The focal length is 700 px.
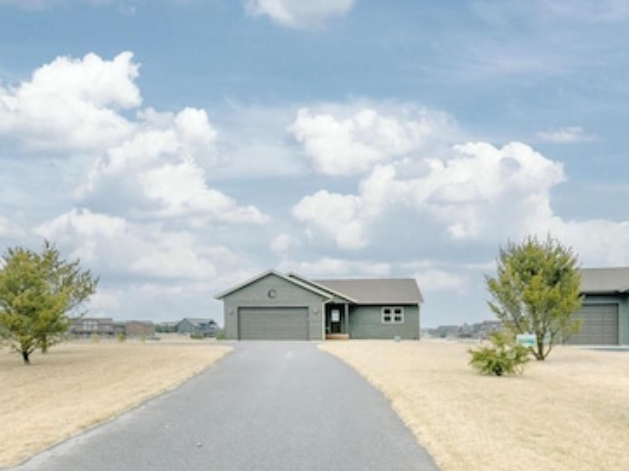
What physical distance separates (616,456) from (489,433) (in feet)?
6.43

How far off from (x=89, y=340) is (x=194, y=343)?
15266mm

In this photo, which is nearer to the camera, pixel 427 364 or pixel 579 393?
pixel 579 393

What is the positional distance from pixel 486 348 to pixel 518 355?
101 cm

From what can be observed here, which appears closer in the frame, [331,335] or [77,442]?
[77,442]

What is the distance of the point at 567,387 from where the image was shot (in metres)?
18.7

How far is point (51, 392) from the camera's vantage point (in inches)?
770

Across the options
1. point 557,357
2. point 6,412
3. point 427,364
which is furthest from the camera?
point 557,357

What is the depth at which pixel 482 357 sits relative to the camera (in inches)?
844

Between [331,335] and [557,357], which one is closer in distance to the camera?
[557,357]

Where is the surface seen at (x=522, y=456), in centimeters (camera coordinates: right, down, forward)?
(301, 322, 1012)

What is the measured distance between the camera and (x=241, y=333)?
4661cm

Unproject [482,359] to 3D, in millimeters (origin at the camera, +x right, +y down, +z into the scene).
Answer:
(5108, 3814, 21420)

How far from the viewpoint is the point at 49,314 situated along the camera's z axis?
2495 centimetres

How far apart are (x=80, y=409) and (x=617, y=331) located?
33.5 metres

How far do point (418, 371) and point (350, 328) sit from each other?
28848mm

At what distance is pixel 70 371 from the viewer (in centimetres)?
2487

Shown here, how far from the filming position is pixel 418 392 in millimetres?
15921

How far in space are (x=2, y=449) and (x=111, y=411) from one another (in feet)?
11.3

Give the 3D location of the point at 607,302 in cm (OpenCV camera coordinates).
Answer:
(1611, 377, 3939)

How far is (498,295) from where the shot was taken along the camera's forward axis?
91.7 ft

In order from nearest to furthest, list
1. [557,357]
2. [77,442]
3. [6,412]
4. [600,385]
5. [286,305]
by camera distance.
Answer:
[77,442] < [6,412] < [600,385] < [557,357] < [286,305]

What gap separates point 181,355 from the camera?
94.4 ft
